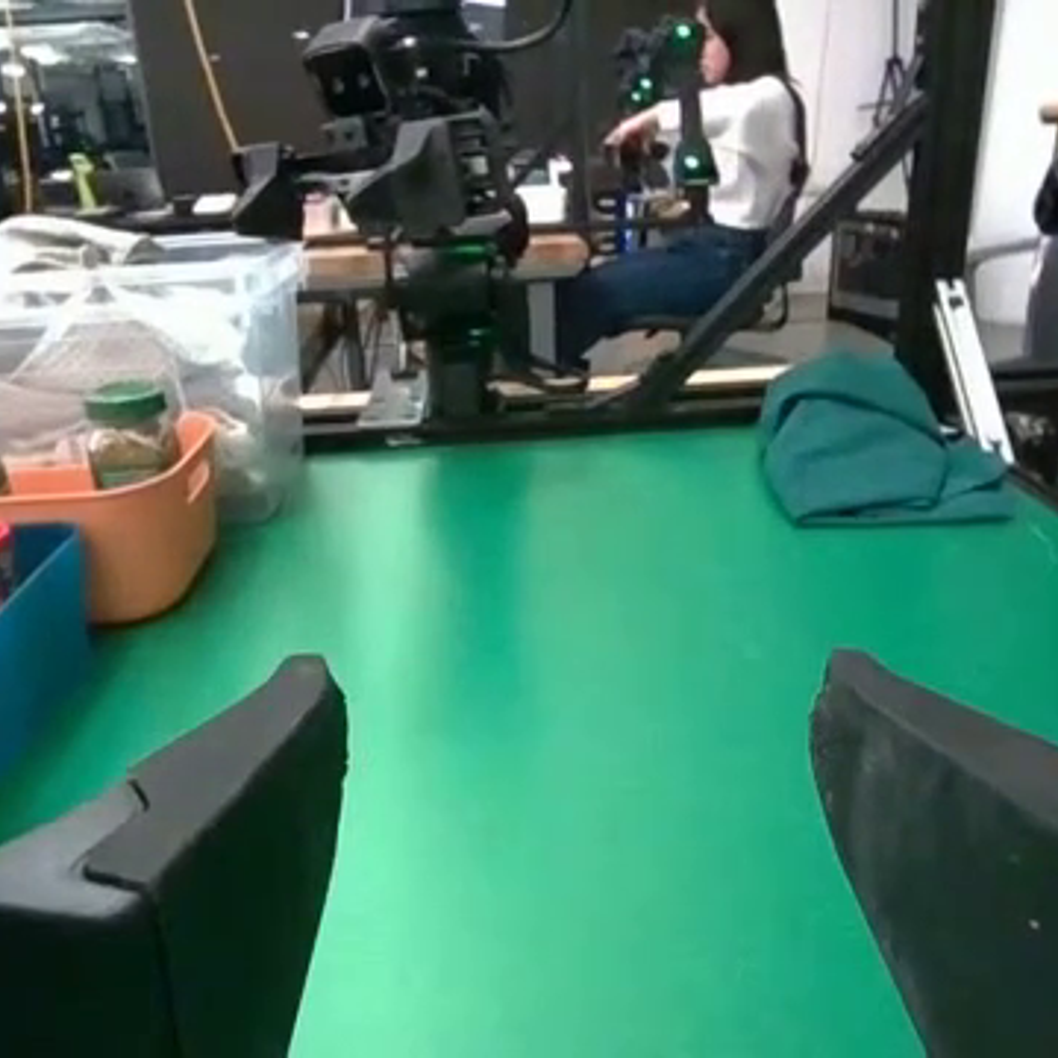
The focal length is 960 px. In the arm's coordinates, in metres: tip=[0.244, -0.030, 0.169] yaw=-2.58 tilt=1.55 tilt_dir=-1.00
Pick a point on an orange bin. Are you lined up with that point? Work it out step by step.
Orange bin: pixel (148, 524)
Where the gripper would land, going straight down: below the picture
Gap right in the picture ≈ -0.203 m
Gap up in the picture ≈ 0.383 m
Picture right, in the arm's axes = (cos(yaw), sin(yaw)) = (cos(-2.58), sin(-2.58)) = (-0.846, -0.533)
Picture up, in the arm's axes = (-sin(yaw), cos(yaw)) = (0.533, -0.846)
Move = gap right * picture right + gap up * picture up = -0.203 * (-0.846, -0.533) + 0.383 * (0.533, -0.846) = (0.376, -0.216) m
New position = tip + move = (0.244, -0.030) + (0.376, -0.216) = (0.620, -0.246) m
Distance to move = sqrt(0.376^2 + (-0.216)^2) = 0.434 m
Lined up (within 0.02 m)? 0.434 >= 0.02, so no
